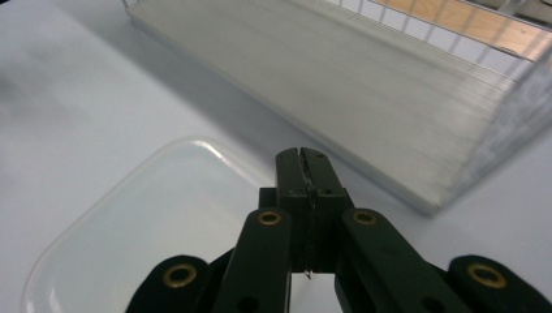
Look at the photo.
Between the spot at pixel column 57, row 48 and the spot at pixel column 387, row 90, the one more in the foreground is the spot at pixel column 387, row 90.
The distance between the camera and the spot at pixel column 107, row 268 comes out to 202 millimetres.
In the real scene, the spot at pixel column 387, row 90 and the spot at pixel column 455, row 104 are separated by 56 millimetres, point to point.
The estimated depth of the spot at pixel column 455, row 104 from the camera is 238 millimetres.
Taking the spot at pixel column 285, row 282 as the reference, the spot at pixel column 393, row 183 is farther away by 155 millimetres.
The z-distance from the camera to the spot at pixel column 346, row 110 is 242 millimetres.
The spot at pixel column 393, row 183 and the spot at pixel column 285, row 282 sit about 176 millimetres from each other.
